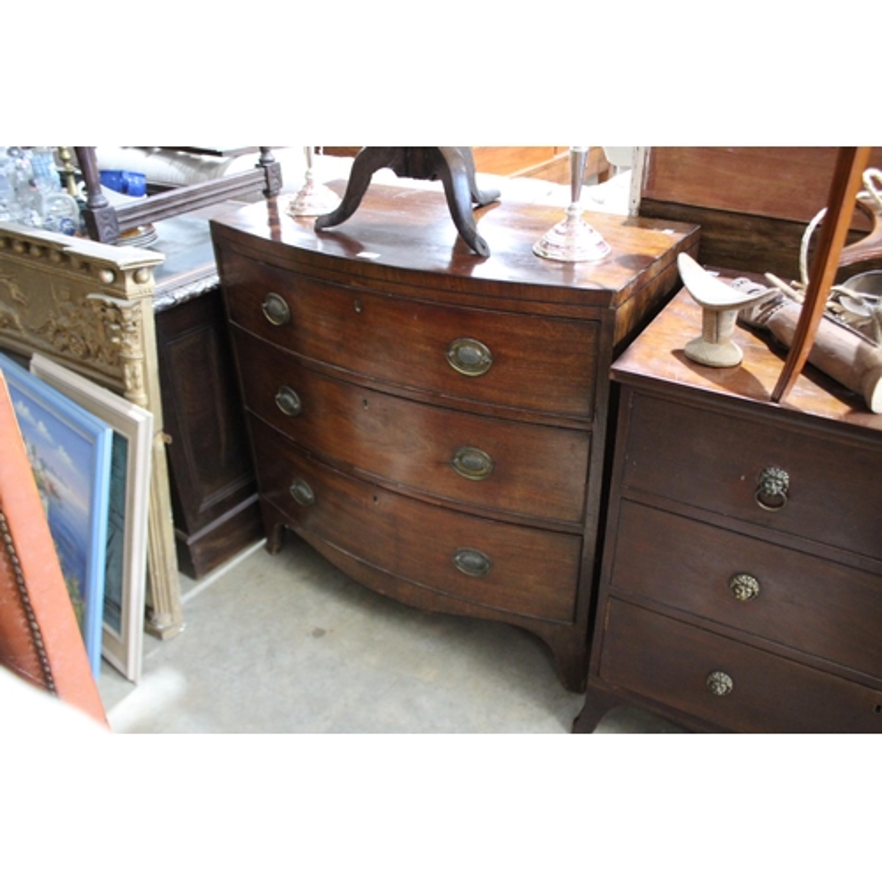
[request] Depth of the top drawer of bow front chest at (420, 339) from the viewer?
1) 7.85 m
2) 4.16 m
3) 2.20 m
4) 14.81 m
[reply] 3) 2.20 m
[request] Which has the larger depth value, the spot at (859, 491) or the silver candlestick at (574, 224)?
1) the silver candlestick at (574, 224)
2) the spot at (859, 491)
[reply] 1) the silver candlestick at (574, 224)
[request] I need the actual distance from the top drawer of bow front chest at (420, 339) to the silver candlestick at (574, 224), not the on-screen one.
1) 0.36 m
2) 1.09 m
3) 1.90 m
4) 0.63 m
[reply] 1) 0.36 m
[request] Of the spot at (117, 364) and the spot at (833, 590), which has the smaller depth?
1) the spot at (833, 590)
2) the spot at (117, 364)
[reply] 1) the spot at (833, 590)
[request] What depth does the camera see the spot at (316, 625) at?
1) 2.76 m
2) 1.41 m
[reply] 1) 2.76 m
